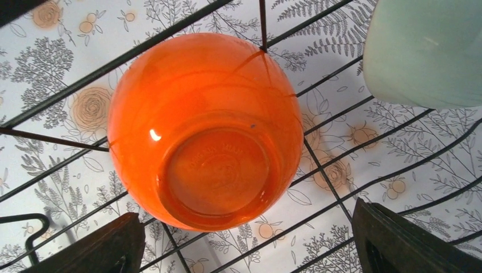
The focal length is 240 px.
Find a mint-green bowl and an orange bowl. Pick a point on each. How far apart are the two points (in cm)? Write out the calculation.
Mint-green bowl: pixel (426, 51), depth ~ 10.9 cm
Orange bowl: pixel (204, 128), depth ~ 9.9 cm
Difference across the image ~ 10.4 cm
Depth difference = 10.9 - 9.9 = 1.0 cm
Distance = sqrt(difference across the image**2 + depth difference**2) = sqrt(10.4**2 + 1.0**2) = 10.4 cm
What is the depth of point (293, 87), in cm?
20.1
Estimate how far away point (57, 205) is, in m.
0.204
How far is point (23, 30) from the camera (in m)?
0.226
